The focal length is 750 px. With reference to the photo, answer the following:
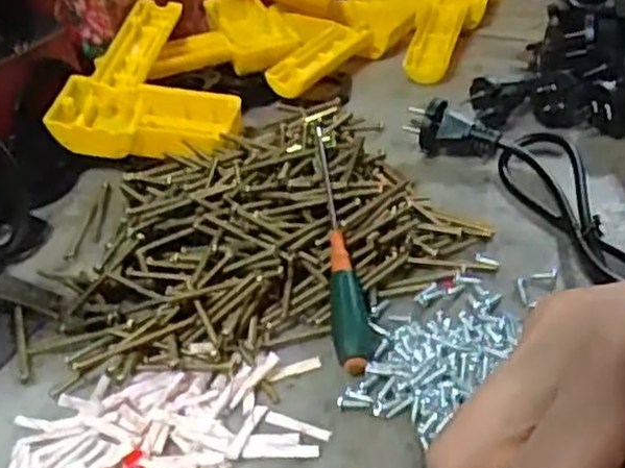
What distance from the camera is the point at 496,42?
0.596m

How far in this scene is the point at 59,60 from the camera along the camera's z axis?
52.6 cm

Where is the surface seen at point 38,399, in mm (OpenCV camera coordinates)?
(-124, 75, 345)

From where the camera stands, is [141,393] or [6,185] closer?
[141,393]

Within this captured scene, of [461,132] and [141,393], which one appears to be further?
[461,132]

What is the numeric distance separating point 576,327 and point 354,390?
15.8cm

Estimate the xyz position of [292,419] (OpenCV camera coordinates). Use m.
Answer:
(-0.008, 0.078, 0.317)

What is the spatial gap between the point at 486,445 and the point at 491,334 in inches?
6.22

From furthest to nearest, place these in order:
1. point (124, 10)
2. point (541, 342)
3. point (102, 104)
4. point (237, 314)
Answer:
point (124, 10), point (102, 104), point (237, 314), point (541, 342)

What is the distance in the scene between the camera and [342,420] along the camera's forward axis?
0.315 metres

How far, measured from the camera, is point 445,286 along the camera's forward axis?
0.371 metres

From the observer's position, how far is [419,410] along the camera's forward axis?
0.309 metres

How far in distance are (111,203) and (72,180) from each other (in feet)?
0.134

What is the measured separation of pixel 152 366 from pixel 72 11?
31.8 cm

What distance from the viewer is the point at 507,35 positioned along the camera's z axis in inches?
23.68

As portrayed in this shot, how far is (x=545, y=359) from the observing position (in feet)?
0.592

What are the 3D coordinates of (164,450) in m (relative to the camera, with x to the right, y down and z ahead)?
(-0.061, 0.089, 0.311)

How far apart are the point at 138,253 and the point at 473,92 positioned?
0.234m

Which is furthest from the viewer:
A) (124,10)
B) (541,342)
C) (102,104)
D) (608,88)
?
(124,10)

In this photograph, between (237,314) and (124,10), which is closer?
(237,314)

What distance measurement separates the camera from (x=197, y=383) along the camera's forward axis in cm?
33.2

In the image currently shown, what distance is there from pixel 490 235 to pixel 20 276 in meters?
0.258

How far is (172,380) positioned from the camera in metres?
0.334
